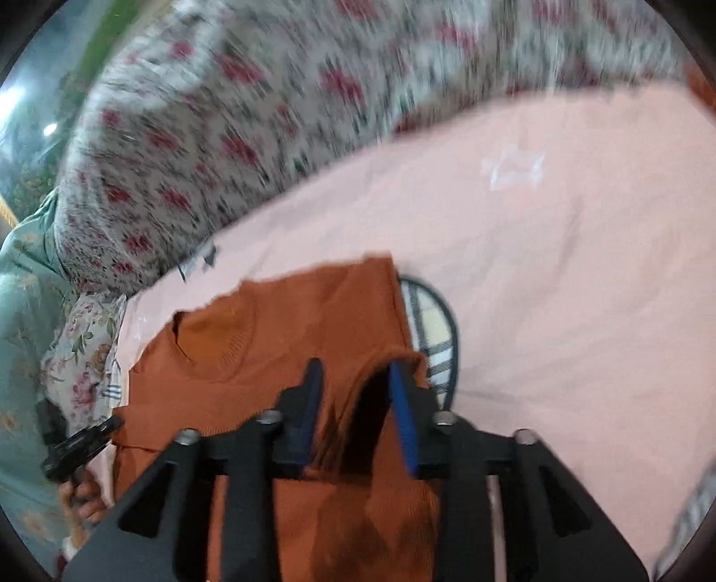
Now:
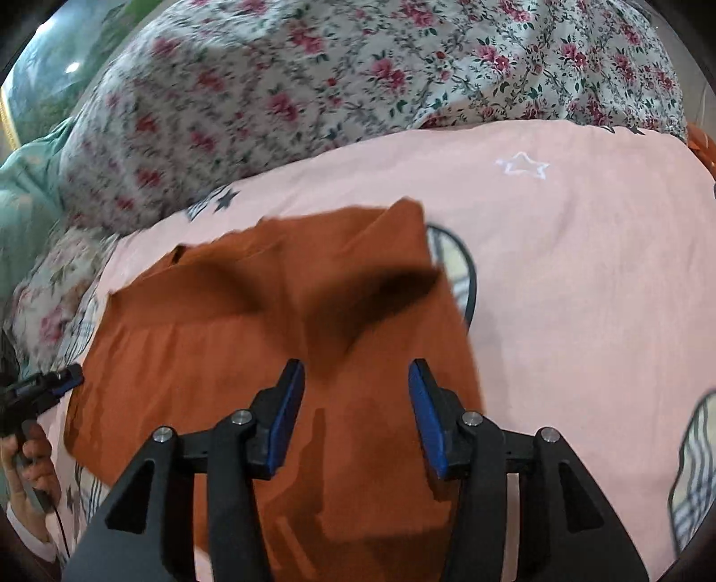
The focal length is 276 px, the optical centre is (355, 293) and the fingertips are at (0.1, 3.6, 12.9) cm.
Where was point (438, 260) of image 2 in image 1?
[416, 325]
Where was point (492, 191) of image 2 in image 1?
[478, 212]
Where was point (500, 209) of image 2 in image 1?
[489, 236]
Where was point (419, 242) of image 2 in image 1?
[390, 307]
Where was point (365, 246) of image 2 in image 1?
[337, 314]
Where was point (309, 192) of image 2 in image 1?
[284, 242]
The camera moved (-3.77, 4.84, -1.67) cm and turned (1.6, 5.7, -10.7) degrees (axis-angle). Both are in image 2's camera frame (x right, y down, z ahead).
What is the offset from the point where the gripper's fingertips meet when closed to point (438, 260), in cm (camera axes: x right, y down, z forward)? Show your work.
Match in image 1: (416, 325)
Lens distortion: small
Corrected for the turn = (416, 325) rotated by (-1.6, -5.7, 10.7) degrees = (380, 340)
Disparity in y = 340 - 260 = 80 px
Pixels from centre = 340 - 293 = 47 px
Depth = (focal length * move down - pixels from centre * move ahead) / disparity = (276 * 4.84 - 47 * (-1.67)) / 80 = (1335.84 - (-78.49)) / 80 = 1414.33 / 80 = 17.7 cm
Right of the camera ~ 5.6 cm
Down from the camera ~ -2.2 cm
Offset = (right, down, depth) - fingertips = (5.6, -2.2, 17.7) - (0.1, 3.6, 12.9) = (5.5, -5.8, 4.8) cm
Is that point where the fingertips would close? no
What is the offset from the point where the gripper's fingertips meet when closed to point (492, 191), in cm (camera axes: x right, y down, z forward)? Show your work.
Match in image 1: (478, 212)
Lens distortion: too large to triangulate
Depth by eye ~ 20.0 cm
Right of the camera ~ 11.5 cm
Down from the camera ~ -8.6 cm
Offset = (right, down, depth) - fingertips = (11.5, -8.6, 20.0) - (0.1, 3.6, 12.9) = (11.4, -12.2, 7.1) cm
Is that point where the fingertips would close? no
